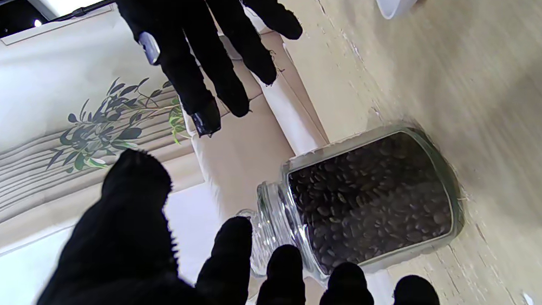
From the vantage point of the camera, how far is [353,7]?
29.3cm

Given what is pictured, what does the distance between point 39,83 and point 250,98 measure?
653 mm

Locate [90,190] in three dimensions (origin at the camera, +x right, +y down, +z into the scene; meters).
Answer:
(-0.397, 0.085, 0.664)

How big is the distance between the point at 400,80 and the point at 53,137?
2.762 ft

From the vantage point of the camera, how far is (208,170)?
0.67 meters

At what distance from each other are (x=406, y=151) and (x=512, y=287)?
4.45 inches

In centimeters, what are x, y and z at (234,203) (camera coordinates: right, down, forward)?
(-7.8, 10.9, 63.1)

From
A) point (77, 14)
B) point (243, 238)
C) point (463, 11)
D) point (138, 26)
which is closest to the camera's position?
point (243, 238)

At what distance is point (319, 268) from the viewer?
8.64 inches

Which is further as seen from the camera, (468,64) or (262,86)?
(262,86)

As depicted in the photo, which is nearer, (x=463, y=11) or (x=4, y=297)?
(x=463, y=11)

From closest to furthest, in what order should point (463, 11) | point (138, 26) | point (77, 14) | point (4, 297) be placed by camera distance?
point (463, 11)
point (138, 26)
point (4, 297)
point (77, 14)

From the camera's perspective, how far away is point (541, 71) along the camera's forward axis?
0.389ft

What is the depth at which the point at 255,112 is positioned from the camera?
73.3 centimetres

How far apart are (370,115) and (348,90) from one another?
2.73 inches

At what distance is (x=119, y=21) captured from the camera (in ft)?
3.22

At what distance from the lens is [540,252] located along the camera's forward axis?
0.511 feet

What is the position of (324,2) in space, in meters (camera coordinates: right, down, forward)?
(0.068, -0.191, 0.373)

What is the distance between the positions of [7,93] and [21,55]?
14.7 cm

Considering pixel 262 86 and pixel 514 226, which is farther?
pixel 262 86

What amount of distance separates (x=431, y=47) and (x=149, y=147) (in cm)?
64.6

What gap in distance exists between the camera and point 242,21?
0.23 meters

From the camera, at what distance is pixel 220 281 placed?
103 millimetres
